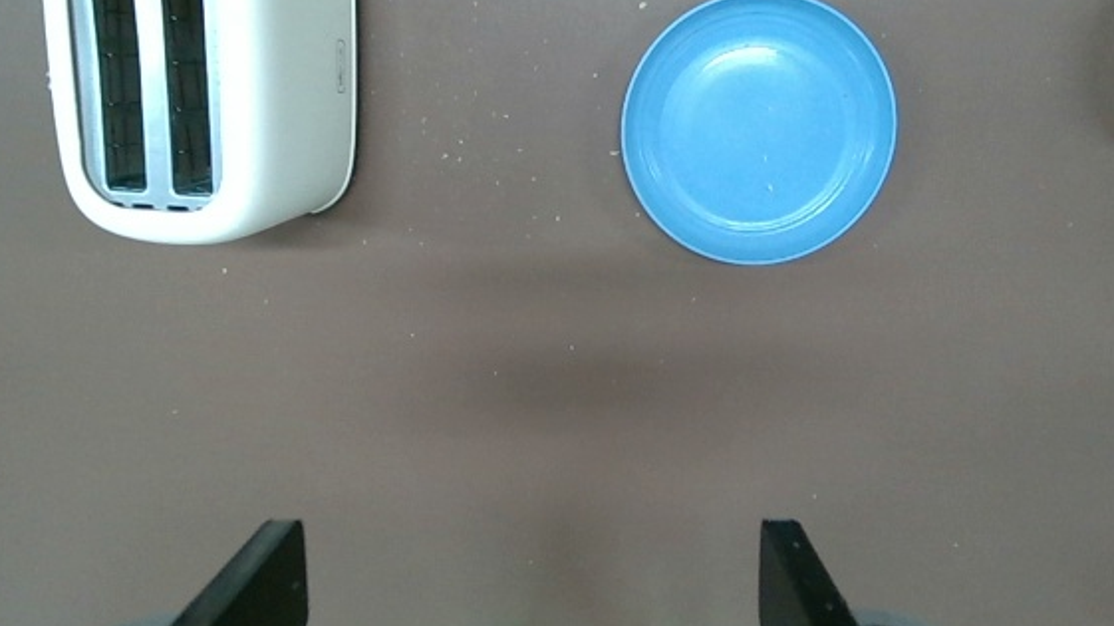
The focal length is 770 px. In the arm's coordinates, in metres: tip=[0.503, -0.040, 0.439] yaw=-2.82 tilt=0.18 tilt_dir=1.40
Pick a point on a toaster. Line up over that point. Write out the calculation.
Toaster: pixel (201, 50)
Spot straight below the gripper: (621, 181)
Gap right in the image: about -0.253 m
Gap up in the image: about 0.104 m
Image right, in the arm's axes = (cos(yaw), sin(yaw)) = (cos(-2.82), sin(-2.82)) = (-0.949, -0.316)
Image up, in the arm's axes = (-sin(yaw), cos(yaw)) = (0.316, -0.949)
Move = gap right * image right + gap up * image up = -0.253 * (-0.949, -0.316) + 0.104 * (0.316, -0.949) = (0.273, -0.019) m
Target = tip + move = (0.503, -0.040) + (0.273, -0.019) = (0.776, -0.059) m
Length of the move = sqrt(0.273^2 + (-0.019)^2) = 0.274 m
Lined up already (within 0.02 m)? 0.274 >= 0.02, so no
